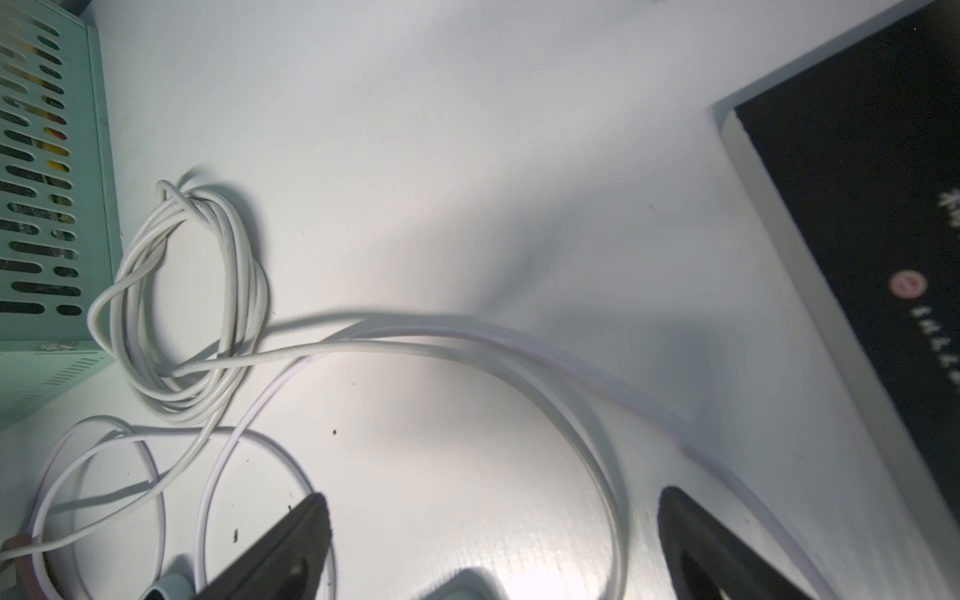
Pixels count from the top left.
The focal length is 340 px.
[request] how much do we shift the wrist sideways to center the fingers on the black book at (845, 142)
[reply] Right by 101 millimeters.
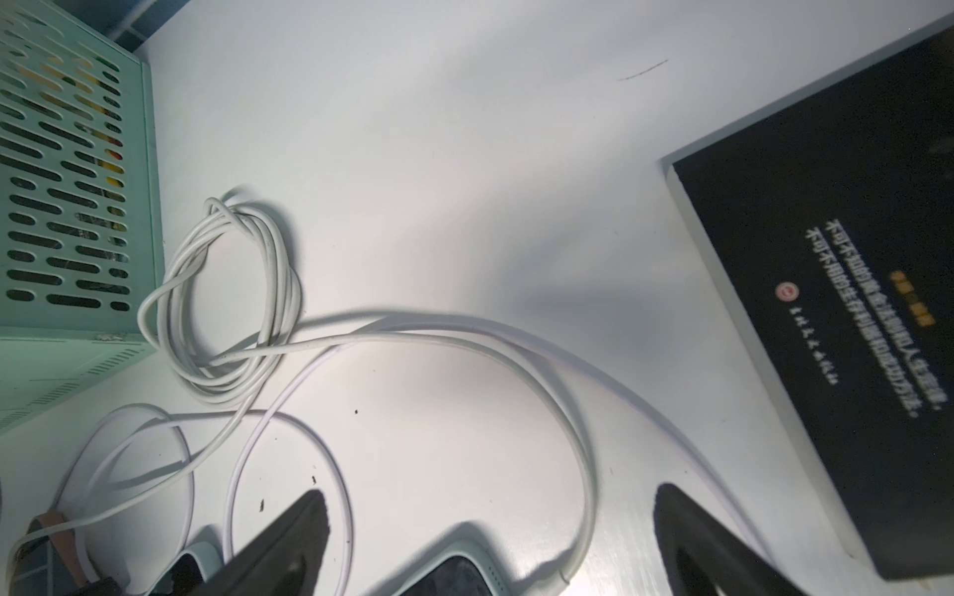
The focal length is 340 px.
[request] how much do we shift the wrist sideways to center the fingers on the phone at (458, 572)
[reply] Left by 12 millimeters.
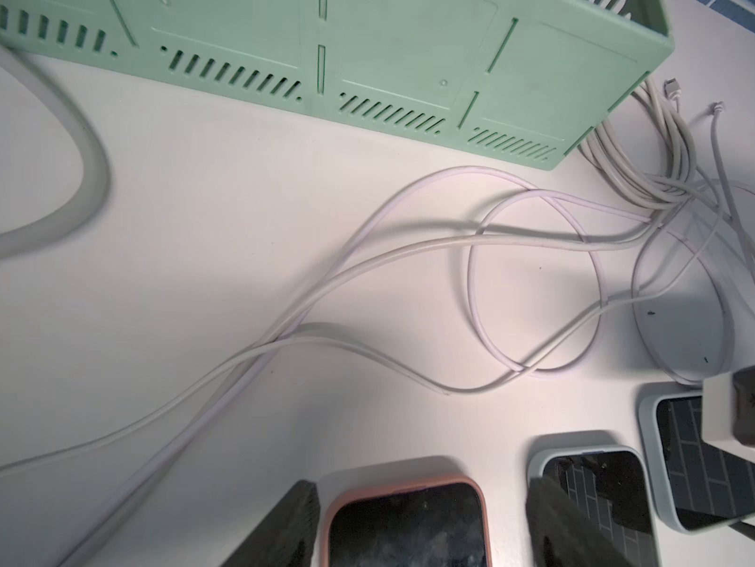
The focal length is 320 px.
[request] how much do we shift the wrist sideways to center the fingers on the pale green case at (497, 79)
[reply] Right by 38 millimeters.
